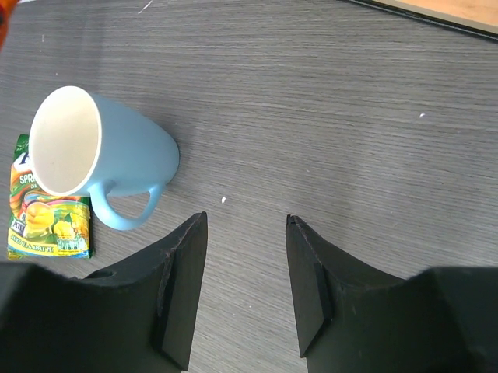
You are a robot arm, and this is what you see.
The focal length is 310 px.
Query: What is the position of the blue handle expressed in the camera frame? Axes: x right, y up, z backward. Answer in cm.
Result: [-10.7, -0.3, -21.5]
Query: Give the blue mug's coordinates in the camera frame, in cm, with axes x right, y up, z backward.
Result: [-9.3, 2.0, -22.8]
